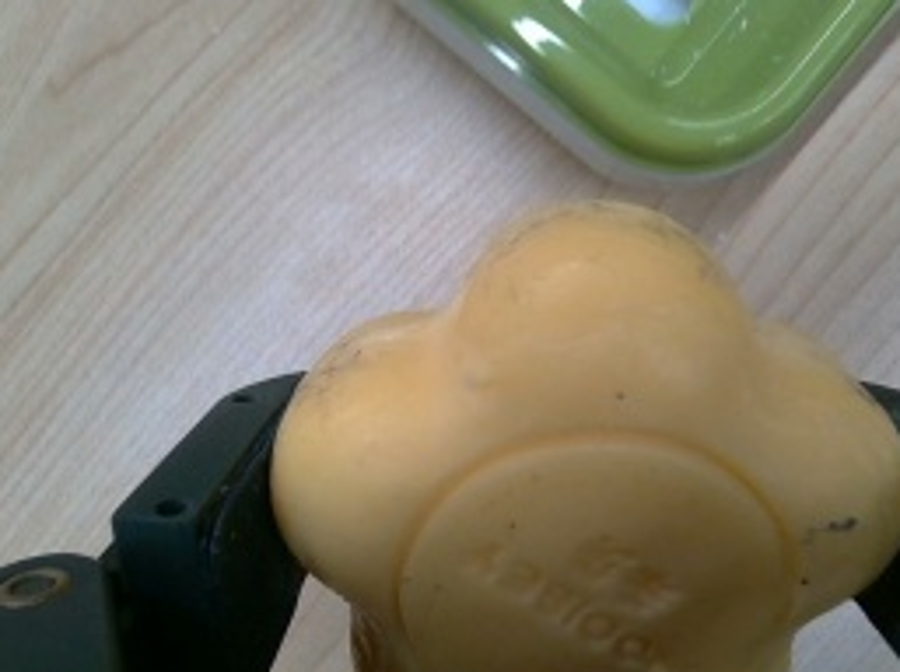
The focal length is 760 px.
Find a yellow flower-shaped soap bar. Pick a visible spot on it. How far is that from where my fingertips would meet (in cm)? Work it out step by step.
Where the fingertips would meet: at (555, 467), depth ~ 11.4 cm
Yellow flower-shaped soap bar: at (597, 477), depth ~ 5.8 cm
Forward = object depth - fingertip depth = 5.8 - 11.4 = -5.6 cm
Right of the fingertips ~ -0.1 cm
Down from the fingertips ~ -0.3 cm
Straight-line distance = sqrt(forward**2 + right**2 + down**2) = sqrt((-5.6)**2 + (-0.1)**2 + (-0.3)**2) = 5.6 cm
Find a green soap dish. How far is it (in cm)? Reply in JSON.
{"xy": [674, 71], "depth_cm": 14.0}
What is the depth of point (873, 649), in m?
0.160
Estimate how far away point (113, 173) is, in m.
0.155
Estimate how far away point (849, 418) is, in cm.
6.9
